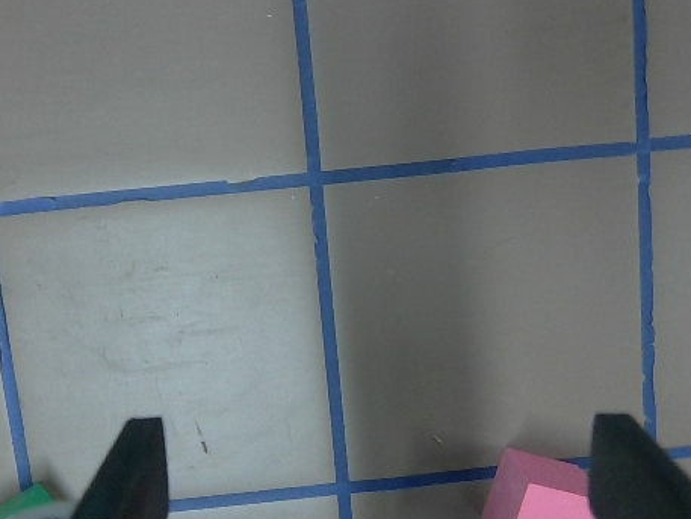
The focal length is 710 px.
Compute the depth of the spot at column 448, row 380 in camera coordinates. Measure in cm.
53.5 centimeters
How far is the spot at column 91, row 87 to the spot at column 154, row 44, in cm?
5.3 centimeters
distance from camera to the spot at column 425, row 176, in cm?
51.0 centimeters
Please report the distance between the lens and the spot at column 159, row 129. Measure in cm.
49.3 centimeters
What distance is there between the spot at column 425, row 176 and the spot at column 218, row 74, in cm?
16.2 centimeters
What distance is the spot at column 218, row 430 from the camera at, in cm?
53.0 centimeters
